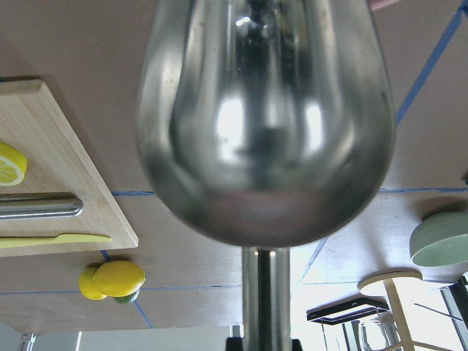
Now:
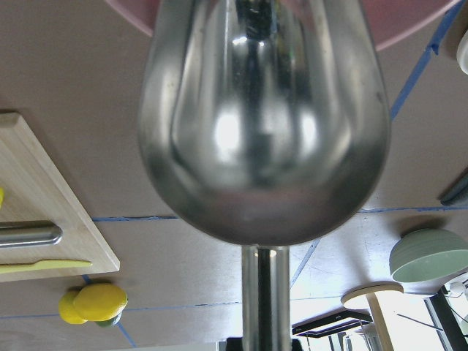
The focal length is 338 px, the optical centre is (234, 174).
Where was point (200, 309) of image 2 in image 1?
[216, 291]
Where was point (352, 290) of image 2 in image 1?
[369, 276]
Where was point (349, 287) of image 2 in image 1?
[367, 272]
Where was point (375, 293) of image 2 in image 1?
[393, 279]
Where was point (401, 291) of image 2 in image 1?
[420, 278]
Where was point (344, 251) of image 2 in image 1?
[362, 234]
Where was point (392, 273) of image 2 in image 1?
[411, 257]
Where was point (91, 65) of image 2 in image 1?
[113, 29]
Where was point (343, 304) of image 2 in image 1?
[359, 290]
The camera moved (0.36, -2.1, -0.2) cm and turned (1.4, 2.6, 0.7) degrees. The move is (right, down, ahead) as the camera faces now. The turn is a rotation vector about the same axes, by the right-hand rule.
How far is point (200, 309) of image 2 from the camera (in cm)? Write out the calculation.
In image 1: (216, 291)
Lens distortion: small
Without the rotation = (216, 291) rotated by (-1.4, -2.6, -0.7) degrees = (202, 301)
Disparity in y = 301 - 309 = -8 px, too small to triangulate
Estimated depth ≈ 81.7 cm
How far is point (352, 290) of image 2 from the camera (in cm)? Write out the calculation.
In image 1: (369, 276)
Lens distortion: small
Without the rotation = (369, 276) rotated by (-1.4, -2.6, -0.7) degrees = (354, 282)
Disparity in y = 282 - 290 = -8 px, too small to triangulate
Estimated depth ≈ 80.4 cm
